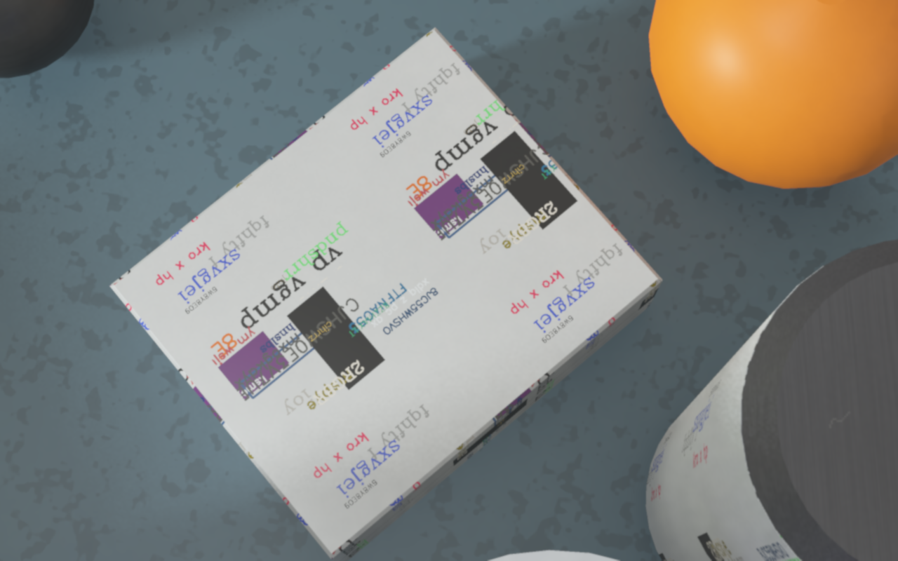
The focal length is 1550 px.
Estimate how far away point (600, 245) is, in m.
0.32
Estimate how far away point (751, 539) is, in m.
0.23
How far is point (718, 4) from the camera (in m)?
0.31
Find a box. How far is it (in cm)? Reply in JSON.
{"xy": [388, 294], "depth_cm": 32.2}
